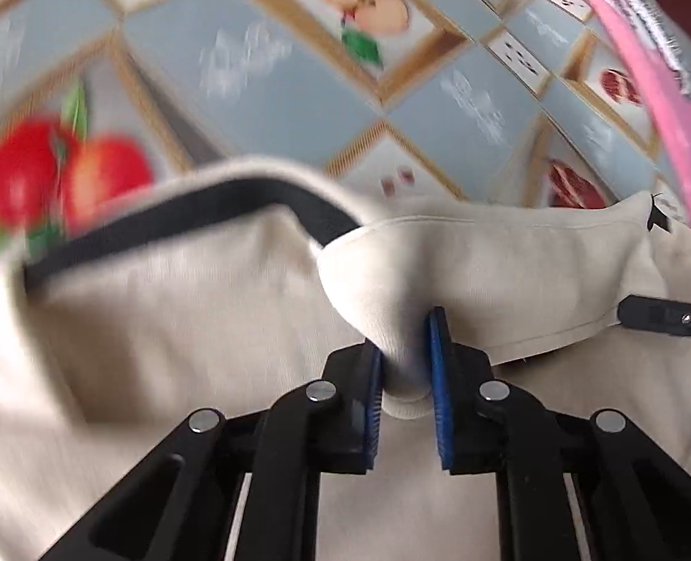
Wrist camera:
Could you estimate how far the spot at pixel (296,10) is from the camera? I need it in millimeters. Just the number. 179
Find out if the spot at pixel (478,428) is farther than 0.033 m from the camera Yes
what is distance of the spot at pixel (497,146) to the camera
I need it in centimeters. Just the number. 20.6
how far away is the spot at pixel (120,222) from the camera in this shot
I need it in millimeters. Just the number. 112
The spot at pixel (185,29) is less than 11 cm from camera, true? No
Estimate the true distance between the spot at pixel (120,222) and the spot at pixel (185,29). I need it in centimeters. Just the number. 11.3
